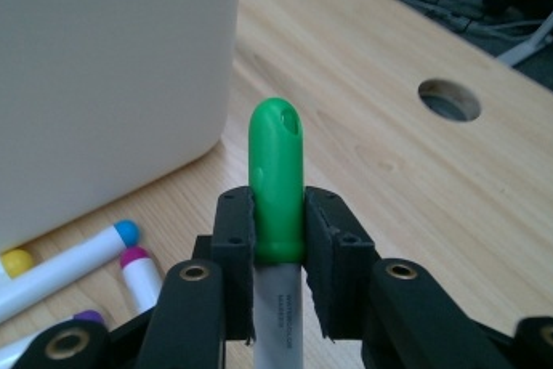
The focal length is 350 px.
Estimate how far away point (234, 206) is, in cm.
9.1
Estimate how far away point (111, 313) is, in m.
0.163
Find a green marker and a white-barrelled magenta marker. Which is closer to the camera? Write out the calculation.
Green marker: at (274, 130), depth ≈ 10.1 cm
White-barrelled magenta marker: at (138, 267), depth ≈ 16.4 cm
Compare the depths: 10.1 < 16.4
Answer: green marker
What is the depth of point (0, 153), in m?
0.123
